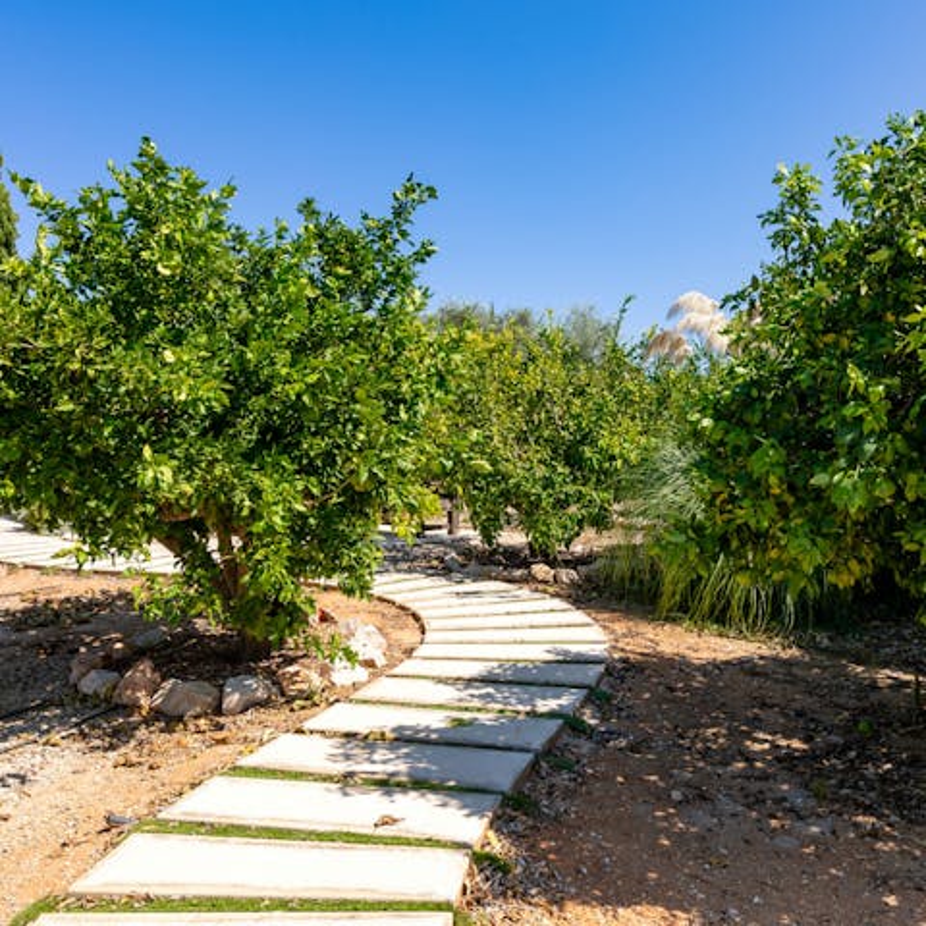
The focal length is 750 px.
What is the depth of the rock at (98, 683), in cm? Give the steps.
Endpoints: (76, 683), (117, 683)
Physical size ≈ 28.0 cm
Size in the image = 117 - 76 = 41 px
Distance = focal length × physical size / size in the image = 750 × 28.0 / 41 = 512.2 cm
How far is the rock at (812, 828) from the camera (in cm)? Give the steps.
Endpoints: (796, 827), (833, 826)
Physical size ≈ 16.3 cm
Size in the image = √((833 - 796)² + (827 - 826)²) = 37 px
Distance = focal length × physical size / size in the image = 750 × 16.3 / 37 = 330.4 cm
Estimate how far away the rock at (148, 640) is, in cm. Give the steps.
Endpoints: (128, 646), (168, 631)
Physical size ≈ 32.7 cm
Size in the image = √((168 - 128)² + (646 - 631)²) = 43 px
Distance = focal length × physical size / size in the image = 750 × 32.7 / 43 = 570.3 cm
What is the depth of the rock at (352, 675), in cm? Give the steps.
Endpoints: (329, 674), (369, 674)
Physical size ≈ 28.5 cm
Size in the image = 369 - 329 = 40 px
Distance = focal length × physical size / size in the image = 750 × 28.5 / 40 = 534.4 cm
